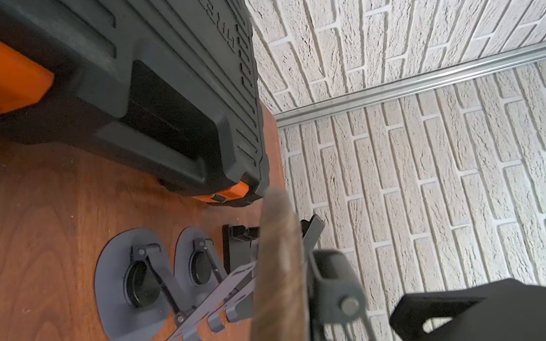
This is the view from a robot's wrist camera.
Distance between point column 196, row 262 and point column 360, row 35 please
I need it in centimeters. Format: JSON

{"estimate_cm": 51.8}

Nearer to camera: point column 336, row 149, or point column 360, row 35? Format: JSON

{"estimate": "point column 360, row 35"}

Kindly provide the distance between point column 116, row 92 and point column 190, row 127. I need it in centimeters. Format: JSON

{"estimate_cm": 10.7}

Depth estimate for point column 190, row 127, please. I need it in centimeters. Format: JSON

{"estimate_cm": 27.2}

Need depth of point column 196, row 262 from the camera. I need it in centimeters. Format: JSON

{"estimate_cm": 32.8}

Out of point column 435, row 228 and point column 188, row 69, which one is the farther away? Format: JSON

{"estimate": "point column 435, row 228"}

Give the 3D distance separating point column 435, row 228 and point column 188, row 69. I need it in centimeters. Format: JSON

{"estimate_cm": 66.9}

